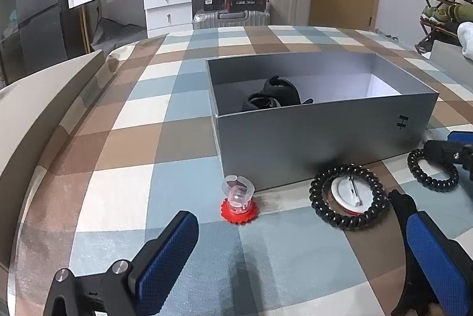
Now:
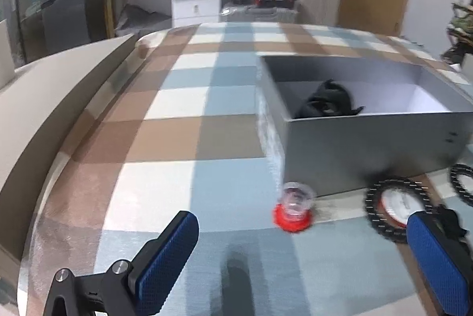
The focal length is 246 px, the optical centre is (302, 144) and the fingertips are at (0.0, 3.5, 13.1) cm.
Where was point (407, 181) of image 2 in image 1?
[358, 168]
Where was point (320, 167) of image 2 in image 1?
[259, 159]
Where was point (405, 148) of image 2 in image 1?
[353, 135]
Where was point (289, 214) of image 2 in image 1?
[233, 206]
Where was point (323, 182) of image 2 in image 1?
[267, 174]
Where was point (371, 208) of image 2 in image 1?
[317, 197]
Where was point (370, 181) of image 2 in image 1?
[319, 170]
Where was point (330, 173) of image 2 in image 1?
[273, 165]
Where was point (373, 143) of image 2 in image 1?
[312, 131]
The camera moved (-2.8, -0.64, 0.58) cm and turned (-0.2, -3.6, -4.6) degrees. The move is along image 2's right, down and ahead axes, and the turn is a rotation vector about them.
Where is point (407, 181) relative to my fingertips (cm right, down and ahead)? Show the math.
Same point in image 1: (358, 168)
Lens distortion: too large to triangulate
Estimated depth ≈ 17.0 cm
Right of the camera ≈ 7.9 cm
Down from the camera ≈ 2.7 cm
From the fingertips = (right, down, depth) - fingertips = (7.9, 2.7, 17.0) - (0.0, 3.5, 13.1) = (7.9, -0.8, 3.9) cm
Between the fingers? no
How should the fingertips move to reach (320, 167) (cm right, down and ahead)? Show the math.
Same point in image 1: (259, 159)
Lens distortion: small
Without the rotation = (259, 159) rotated by (0.2, 3.6, 4.6) degrees = (274, 155)
Disparity in x = 274 - 320 = -46 px
Pixels from centre = 274 - 302 = -28 px
Depth = (focal length * move right - pixels from centre * move ahead) / disparity = (246 * (-2.8) - (-28) * 0.58) / (-46) = (-688.8 - (-16.24)) / (-46) = -672.56 / (-46) = 14.6 cm
Right of the camera = (x - centre x) * depth / focal length = (320 - 302) * 14.6 / 246 = 1.1 cm
Down from the camera = (y - centre y) * depth / focal length = (167 - 144) * 14.6 / 246 = 1.4 cm
From the fingertips = (right, down, depth) - fingertips = (1.1, 1.4, 14.6) - (0.0, 3.5, 13.1) = (1.1, -2.1, 1.5) cm
Between the fingers? no
